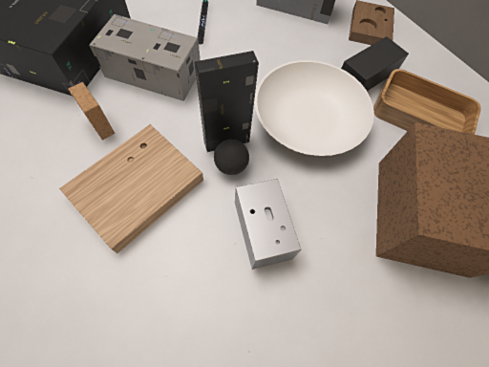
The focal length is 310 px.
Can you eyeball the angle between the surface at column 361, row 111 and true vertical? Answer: 41 degrees.
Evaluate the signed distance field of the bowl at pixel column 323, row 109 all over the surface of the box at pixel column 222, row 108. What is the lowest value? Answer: 1.2 centimetres.
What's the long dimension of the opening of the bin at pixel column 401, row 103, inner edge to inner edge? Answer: 11.0 centimetres.
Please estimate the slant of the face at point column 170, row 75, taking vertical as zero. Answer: 0 degrees.
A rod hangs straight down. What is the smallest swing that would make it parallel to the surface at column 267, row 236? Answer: 90 degrees.
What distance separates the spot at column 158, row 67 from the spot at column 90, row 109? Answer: 9.1 centimetres.
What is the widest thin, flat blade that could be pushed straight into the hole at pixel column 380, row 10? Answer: 1.7 centimetres.
